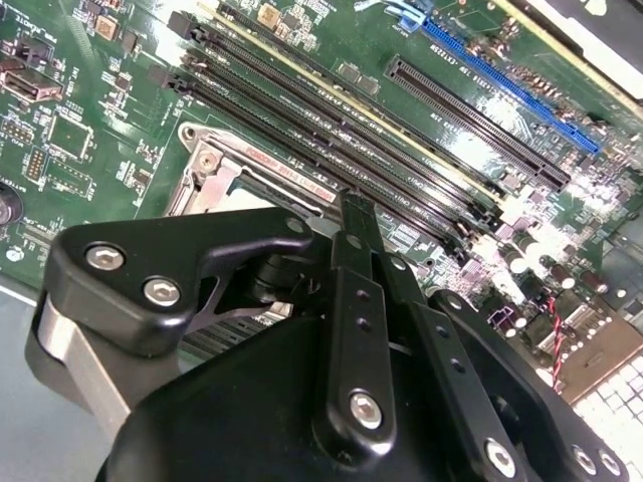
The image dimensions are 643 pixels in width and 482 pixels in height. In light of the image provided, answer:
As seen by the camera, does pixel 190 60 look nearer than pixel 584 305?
Yes

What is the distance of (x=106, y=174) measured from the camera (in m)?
0.18

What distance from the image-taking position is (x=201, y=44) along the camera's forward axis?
0.478ft

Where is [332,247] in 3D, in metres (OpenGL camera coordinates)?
(0.003, -0.003, -0.118)

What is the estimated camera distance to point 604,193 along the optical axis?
177mm

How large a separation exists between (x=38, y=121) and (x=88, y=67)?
35 mm

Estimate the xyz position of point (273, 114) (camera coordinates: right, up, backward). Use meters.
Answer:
(-0.019, 0.050, -0.163)

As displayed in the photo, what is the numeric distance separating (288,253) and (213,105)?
3.36 inches

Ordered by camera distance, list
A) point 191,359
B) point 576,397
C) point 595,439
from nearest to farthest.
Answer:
1. point 595,439
2. point 576,397
3. point 191,359

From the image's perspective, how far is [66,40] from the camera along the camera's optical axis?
0.515 feet

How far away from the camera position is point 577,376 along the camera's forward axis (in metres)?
0.19

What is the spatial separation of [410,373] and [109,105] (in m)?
0.16

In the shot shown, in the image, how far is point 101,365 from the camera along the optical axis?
0.07 m

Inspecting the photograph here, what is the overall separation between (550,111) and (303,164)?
0.10 metres

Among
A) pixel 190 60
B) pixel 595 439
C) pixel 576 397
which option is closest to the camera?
pixel 595 439

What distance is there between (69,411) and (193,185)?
11.4 centimetres

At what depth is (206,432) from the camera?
2.24 inches

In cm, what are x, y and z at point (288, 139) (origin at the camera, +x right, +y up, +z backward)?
(-1.3, 4.1, -16.7)

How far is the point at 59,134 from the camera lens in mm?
173

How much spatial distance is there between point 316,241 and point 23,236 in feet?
0.54

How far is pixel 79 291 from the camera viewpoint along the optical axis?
6.9 cm

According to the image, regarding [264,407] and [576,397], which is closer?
[264,407]

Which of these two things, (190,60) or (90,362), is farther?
(190,60)
